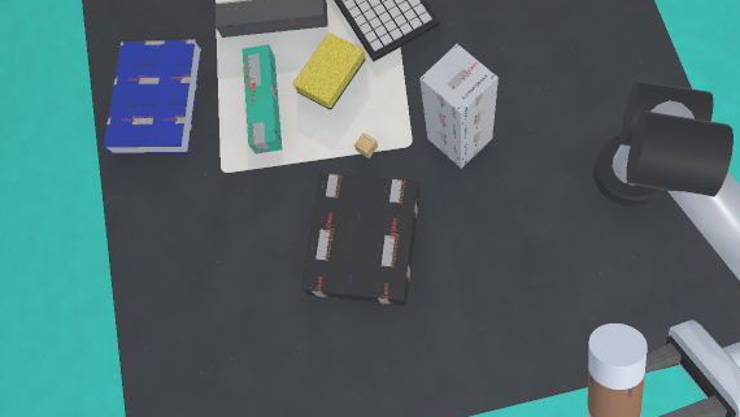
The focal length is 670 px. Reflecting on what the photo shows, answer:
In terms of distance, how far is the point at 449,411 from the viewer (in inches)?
37.69

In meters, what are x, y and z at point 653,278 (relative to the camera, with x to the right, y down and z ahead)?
(0.413, 0.102, 0.974)

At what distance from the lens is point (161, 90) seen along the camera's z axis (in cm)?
114.8

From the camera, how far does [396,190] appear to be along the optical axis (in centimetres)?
102.1

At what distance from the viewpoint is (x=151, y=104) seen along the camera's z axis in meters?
1.142

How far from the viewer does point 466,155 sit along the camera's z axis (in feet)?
3.388

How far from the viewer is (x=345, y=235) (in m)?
1.010

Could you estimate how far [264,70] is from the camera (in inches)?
44.05

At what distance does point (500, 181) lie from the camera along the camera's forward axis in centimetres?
105.0

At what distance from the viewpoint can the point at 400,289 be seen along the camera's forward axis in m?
0.974
